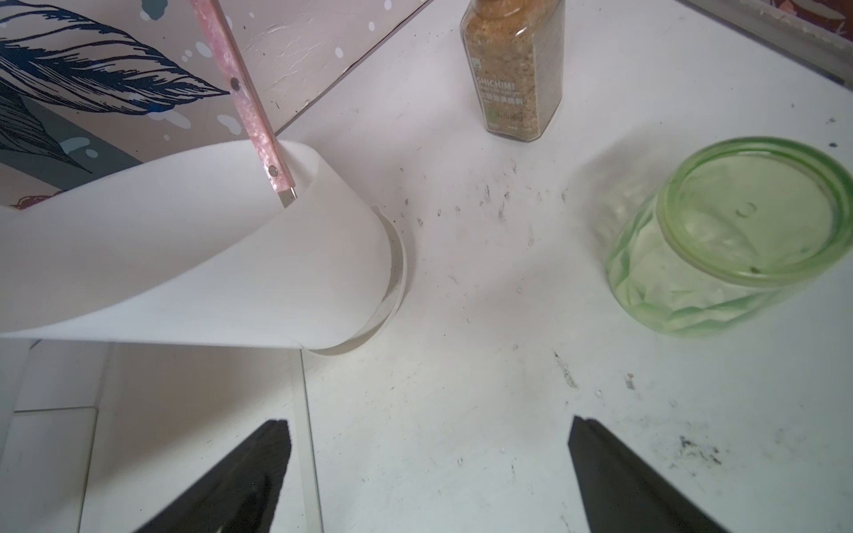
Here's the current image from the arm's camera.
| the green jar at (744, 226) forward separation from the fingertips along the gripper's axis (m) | 0.046 |
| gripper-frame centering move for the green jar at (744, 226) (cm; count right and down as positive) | 12.0, -4.9 |
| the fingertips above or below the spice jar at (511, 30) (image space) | below |
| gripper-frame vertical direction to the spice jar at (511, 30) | up |
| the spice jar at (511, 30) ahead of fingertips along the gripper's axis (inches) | 5.5 |
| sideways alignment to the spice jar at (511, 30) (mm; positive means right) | 44 |
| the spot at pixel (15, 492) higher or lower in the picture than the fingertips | lower |
